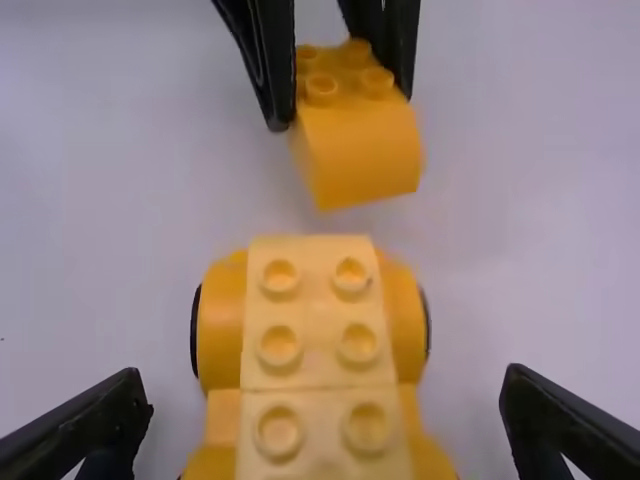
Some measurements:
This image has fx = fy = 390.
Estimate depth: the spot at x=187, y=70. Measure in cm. Approx. 22 cm.
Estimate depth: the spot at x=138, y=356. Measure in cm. Approx. 12 cm.
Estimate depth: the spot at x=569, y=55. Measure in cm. Approx. 26 cm.
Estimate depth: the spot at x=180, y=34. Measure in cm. Approx. 24 cm.
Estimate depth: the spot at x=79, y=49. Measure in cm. Approx. 22 cm.
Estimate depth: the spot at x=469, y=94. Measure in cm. Approx. 22 cm.
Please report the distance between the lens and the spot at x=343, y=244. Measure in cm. Approx. 10 cm.
